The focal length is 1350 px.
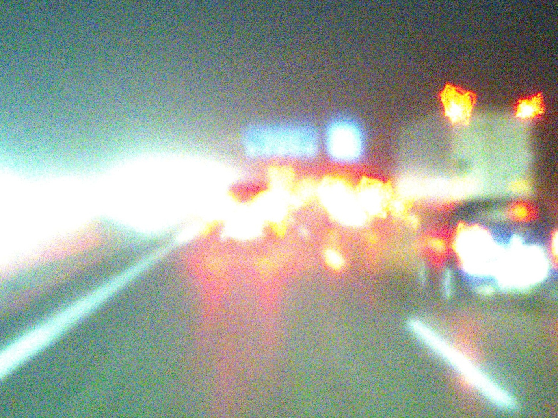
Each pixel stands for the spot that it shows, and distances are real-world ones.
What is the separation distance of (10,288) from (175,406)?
7.85 m

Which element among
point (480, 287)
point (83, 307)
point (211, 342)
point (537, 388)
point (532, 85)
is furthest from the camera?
point (532, 85)

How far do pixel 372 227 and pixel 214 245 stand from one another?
65.9 feet

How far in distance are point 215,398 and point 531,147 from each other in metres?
32.3

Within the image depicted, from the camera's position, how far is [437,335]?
14210mm

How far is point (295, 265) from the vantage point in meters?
29.5

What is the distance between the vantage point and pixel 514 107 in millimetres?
40944

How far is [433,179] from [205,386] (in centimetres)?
3115

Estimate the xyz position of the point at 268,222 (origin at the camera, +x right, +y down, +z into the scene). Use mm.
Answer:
(-228, 289, 29483)

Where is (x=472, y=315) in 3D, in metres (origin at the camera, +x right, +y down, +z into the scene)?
(2.27, 1.25, 15.92)

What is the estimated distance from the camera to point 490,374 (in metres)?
11.0

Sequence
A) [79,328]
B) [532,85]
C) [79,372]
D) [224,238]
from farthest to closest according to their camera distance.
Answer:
1. [532,85]
2. [224,238]
3. [79,328]
4. [79,372]

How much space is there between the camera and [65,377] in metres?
11.0

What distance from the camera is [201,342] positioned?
530 inches

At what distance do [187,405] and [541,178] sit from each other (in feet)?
107

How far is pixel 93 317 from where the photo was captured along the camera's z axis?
53.2ft

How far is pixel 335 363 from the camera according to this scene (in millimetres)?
11805

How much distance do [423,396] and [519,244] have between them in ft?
19.9

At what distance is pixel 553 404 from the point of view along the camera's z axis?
9.72 metres

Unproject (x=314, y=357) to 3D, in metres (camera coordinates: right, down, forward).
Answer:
(0.32, 1.32, 12.09)

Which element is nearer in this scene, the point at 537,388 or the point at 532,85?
the point at 537,388

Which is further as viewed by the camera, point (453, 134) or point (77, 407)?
point (453, 134)

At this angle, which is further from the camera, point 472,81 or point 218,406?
point 472,81
